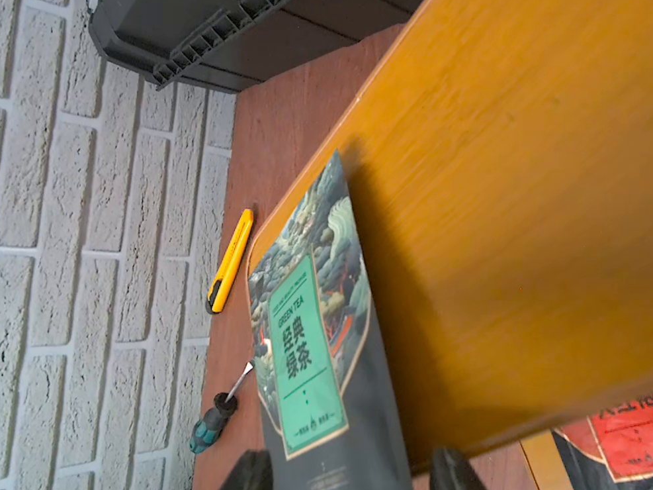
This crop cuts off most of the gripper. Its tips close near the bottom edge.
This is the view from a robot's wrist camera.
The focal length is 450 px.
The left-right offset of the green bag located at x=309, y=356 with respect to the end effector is 13mm to the left.
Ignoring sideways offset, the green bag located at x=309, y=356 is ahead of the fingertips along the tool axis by 36mm.
